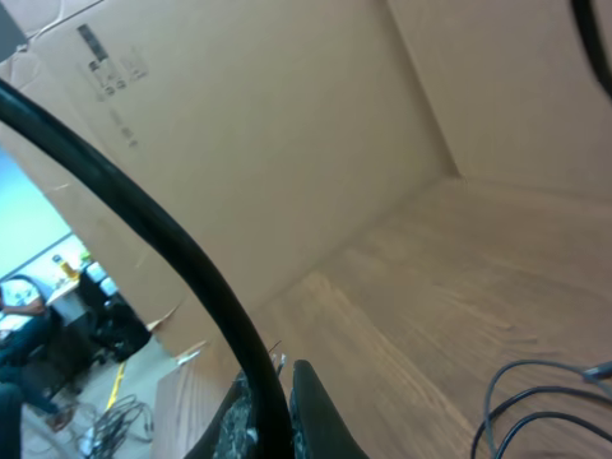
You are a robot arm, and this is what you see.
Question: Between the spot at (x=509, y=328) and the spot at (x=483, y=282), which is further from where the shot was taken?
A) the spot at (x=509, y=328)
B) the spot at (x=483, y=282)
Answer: B

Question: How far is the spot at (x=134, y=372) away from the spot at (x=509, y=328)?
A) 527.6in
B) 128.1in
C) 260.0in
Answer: B

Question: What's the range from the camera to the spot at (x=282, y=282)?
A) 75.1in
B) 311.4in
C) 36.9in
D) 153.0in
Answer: C

